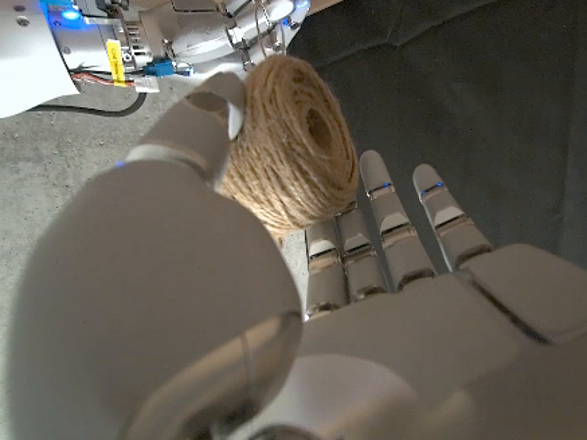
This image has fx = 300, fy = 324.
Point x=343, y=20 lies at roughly 68 centimetres from the camera.
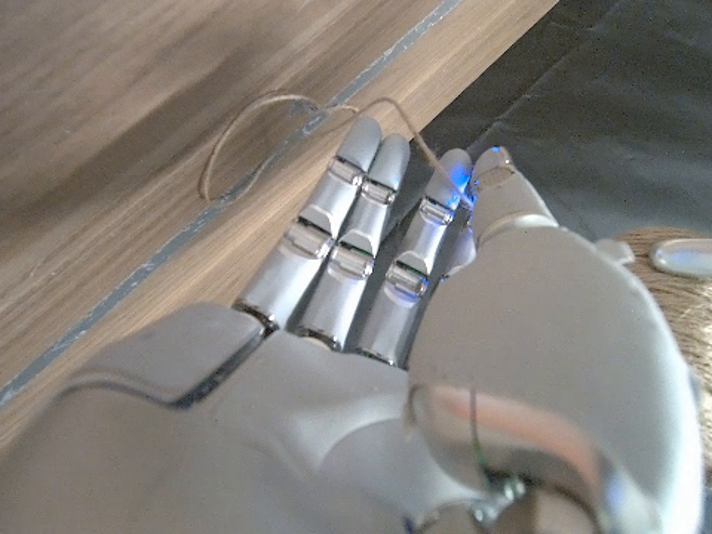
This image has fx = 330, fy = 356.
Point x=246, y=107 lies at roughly 19 centimetres from the camera.
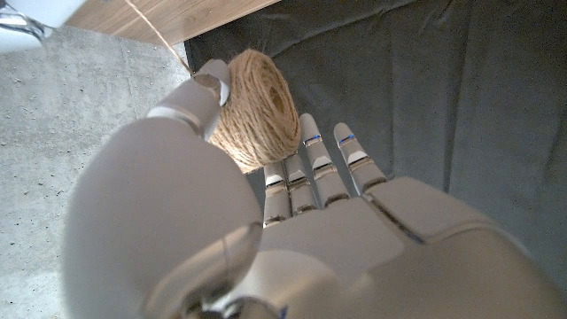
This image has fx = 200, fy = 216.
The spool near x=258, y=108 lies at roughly 11 centimetres from the camera.
